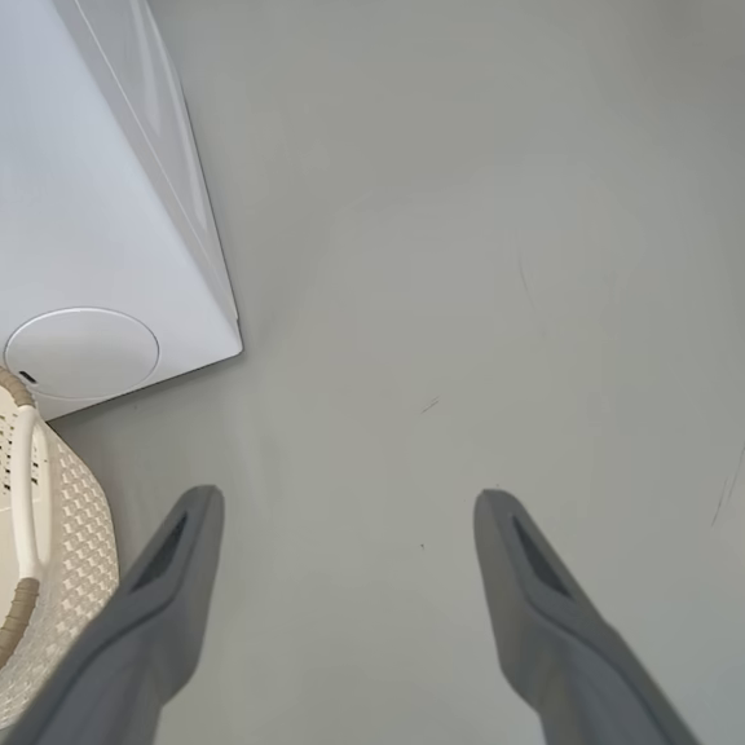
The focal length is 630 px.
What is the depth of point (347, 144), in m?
0.613
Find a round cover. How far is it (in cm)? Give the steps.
Location: (80, 355)
Edges: (4, 354), (158, 354)
Size in the image = 158 - 4 = 154 px
True size: about 10.5 cm
Depth = focal length * true size / size in the image = 630 * 10.5 / 154 = 43.0 cm
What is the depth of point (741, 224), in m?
0.480
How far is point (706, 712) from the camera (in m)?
0.339
